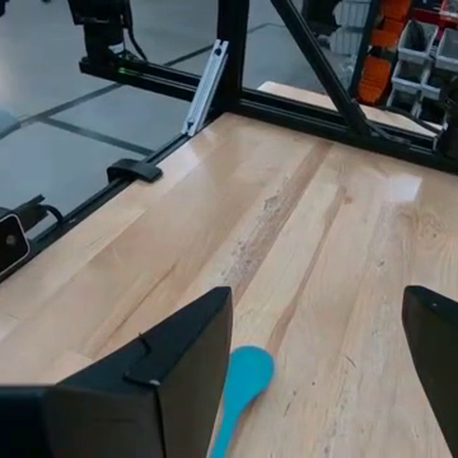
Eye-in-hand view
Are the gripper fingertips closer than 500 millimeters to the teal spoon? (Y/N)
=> Y
